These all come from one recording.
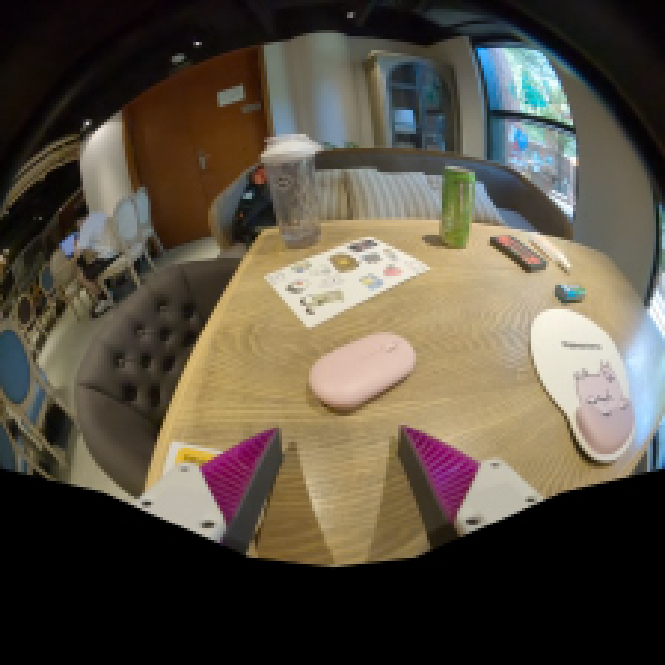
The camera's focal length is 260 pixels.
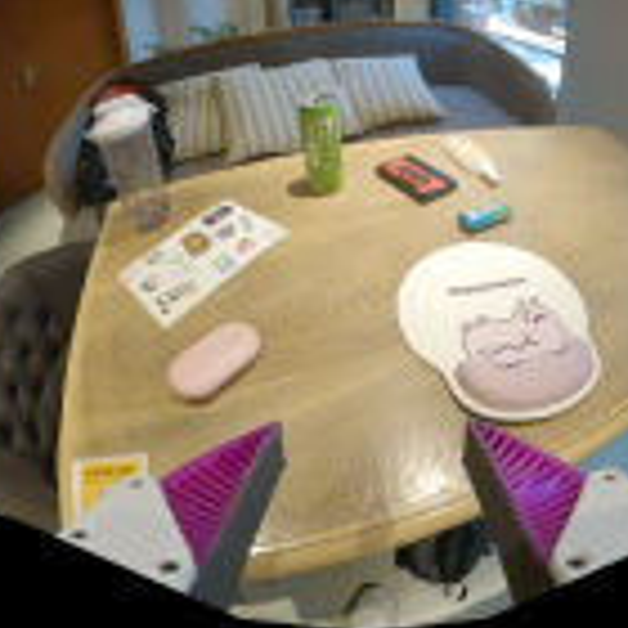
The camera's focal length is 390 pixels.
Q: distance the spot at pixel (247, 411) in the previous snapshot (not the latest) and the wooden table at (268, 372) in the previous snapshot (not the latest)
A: 4.8 centimeters
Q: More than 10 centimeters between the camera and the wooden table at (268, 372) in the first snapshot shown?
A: Yes
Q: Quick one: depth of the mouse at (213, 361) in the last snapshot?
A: 38.2 centimeters
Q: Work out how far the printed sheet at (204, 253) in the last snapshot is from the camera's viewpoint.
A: 52.3 centimeters
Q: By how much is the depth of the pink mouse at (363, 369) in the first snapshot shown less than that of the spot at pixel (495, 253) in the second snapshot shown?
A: 22.7 centimeters
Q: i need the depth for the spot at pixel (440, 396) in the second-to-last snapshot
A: 21.9 centimeters
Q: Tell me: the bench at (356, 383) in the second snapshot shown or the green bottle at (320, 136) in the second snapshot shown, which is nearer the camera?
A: The bench
